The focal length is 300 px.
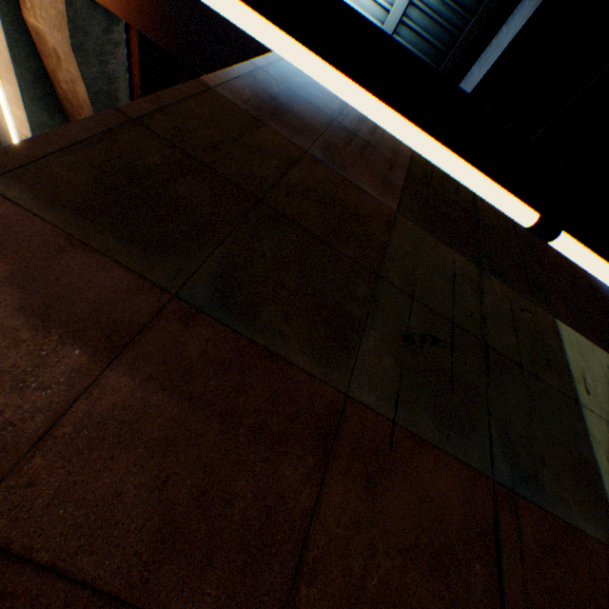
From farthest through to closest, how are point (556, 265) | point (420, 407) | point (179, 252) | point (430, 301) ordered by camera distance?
1. point (556, 265)
2. point (430, 301)
3. point (420, 407)
4. point (179, 252)

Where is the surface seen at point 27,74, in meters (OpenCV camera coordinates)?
(-8.30, -6.87, 9.11)

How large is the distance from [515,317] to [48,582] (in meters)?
5.06

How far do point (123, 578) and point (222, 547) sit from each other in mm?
451

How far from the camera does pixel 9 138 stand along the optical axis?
10.7 m

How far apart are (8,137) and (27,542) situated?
14894 mm

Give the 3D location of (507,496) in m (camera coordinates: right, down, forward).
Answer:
(1.70, 1.61, 2.55)

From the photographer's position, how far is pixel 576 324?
492 centimetres

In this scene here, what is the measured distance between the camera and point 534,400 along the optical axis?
340 cm

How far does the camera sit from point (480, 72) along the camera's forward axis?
6.48 m

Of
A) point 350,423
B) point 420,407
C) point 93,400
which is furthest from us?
point 420,407

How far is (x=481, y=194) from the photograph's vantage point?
147 cm

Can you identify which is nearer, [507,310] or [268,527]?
[268,527]

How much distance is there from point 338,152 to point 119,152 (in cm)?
301

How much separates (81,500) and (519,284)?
571cm

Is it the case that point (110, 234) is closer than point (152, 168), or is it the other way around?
point (110, 234)

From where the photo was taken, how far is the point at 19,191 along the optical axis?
7.16 ft

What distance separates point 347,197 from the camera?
404 centimetres

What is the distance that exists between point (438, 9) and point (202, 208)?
28.6ft

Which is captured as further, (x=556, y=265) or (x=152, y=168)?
(x=556, y=265)

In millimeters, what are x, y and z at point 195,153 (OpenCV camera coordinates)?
(-1151, -1593, 3217)

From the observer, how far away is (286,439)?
2.05 m

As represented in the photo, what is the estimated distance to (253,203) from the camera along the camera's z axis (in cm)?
319
